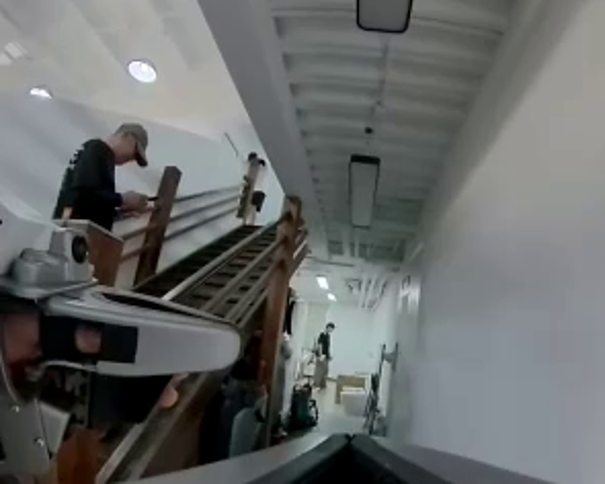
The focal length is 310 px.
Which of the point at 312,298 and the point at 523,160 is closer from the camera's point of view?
the point at 523,160

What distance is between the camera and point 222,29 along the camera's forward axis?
4.449 feet

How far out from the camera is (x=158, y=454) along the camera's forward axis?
121.7 centimetres

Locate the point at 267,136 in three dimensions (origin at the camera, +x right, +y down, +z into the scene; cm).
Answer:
(-24.4, -71.8, 212.5)

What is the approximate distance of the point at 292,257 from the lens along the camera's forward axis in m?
2.925

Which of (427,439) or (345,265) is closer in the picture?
(427,439)

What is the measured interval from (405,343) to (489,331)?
6.252 ft

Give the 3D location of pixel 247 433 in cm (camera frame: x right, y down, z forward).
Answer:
(-41.6, 128.0, 187.3)

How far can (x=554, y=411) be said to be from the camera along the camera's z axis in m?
0.554

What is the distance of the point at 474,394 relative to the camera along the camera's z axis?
109.0cm

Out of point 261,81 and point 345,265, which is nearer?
point 261,81

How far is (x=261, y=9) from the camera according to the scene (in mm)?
1324

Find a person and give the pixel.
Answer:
(105, 175)

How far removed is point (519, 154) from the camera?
3.245ft

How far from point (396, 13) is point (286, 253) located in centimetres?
208.1

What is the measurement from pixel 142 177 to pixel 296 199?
59.27 inches

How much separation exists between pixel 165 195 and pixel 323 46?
7.575ft

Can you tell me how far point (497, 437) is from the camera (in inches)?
31.79
